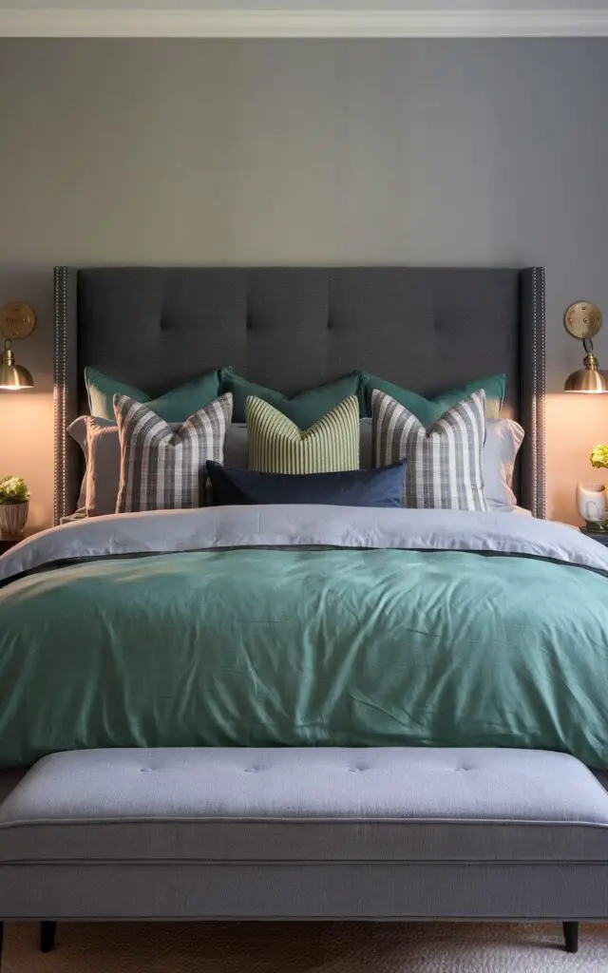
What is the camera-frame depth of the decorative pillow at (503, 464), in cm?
395.1
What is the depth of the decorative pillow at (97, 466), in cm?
385.4
